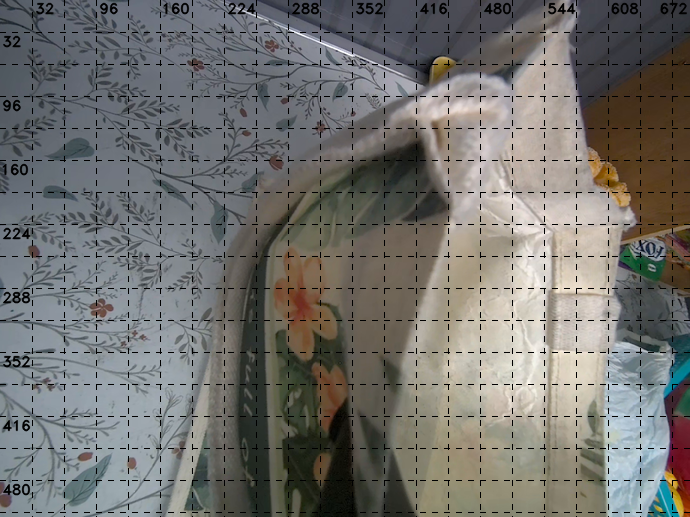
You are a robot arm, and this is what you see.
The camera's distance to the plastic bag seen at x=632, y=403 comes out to 11.1 in.
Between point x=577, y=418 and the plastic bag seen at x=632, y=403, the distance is 6.7 in.
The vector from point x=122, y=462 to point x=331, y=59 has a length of 17.8 in.
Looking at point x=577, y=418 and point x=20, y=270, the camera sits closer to point x=577, y=418.
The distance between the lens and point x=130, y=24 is 12.2 in.
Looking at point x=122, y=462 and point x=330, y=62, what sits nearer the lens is point x=122, y=462.
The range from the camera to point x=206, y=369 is 10.4 in.
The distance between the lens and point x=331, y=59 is 15.2 in.
